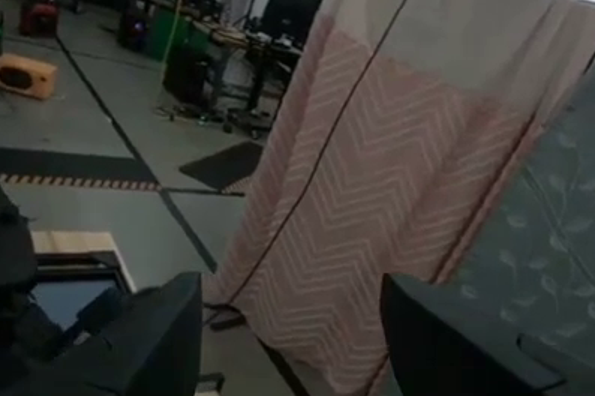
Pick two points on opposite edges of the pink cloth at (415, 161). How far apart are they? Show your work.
Actual size ≈ 84.4 cm
Endpoints: (293, 79), (483, 207)
Size in the image = sqrt((483 - 293)^2 + (207 - 79)^2) = 229 px
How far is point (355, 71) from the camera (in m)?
1.733
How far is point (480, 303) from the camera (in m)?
1.692
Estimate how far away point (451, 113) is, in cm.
164.7
